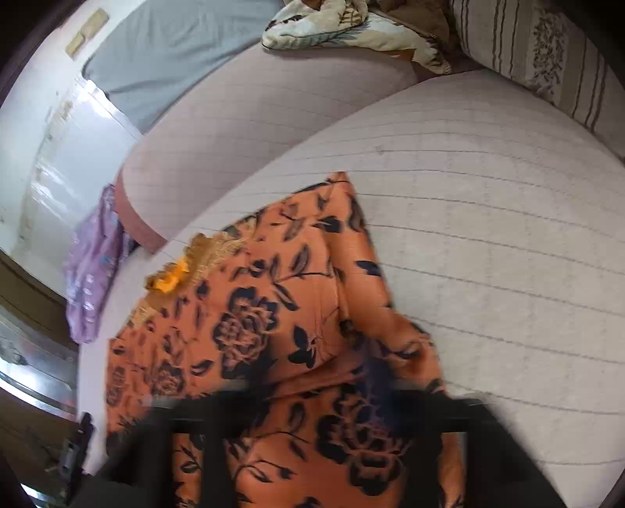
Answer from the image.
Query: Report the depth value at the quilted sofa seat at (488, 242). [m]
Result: Approximately 0.14 meters.
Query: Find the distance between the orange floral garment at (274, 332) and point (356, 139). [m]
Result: Approximately 0.27 meters.
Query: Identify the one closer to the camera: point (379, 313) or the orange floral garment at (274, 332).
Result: Point (379, 313).
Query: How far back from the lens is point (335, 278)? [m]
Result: Approximately 0.17 meters.
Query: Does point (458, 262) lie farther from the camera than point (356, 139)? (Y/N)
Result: N.
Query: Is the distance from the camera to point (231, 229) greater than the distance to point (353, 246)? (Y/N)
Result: Y.
